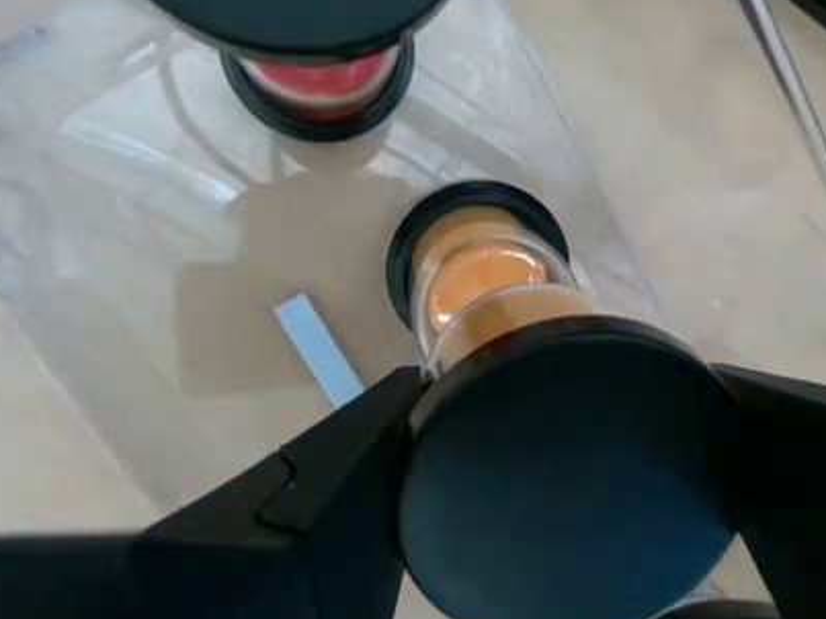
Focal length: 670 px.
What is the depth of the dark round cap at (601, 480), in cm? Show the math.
Actual size ≈ 4.1 cm
Edge pixels: (405, 477), (718, 482)
Size in pixels = √((718 − 405)² + (482 − 477)²) = 313 px
Depth = focal length × actual size ÷ size in pixels = 670 × 4.1 ÷ 313 = 8.8 cm
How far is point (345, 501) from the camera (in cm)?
6.8
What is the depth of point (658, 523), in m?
0.088
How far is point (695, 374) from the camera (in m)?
0.084
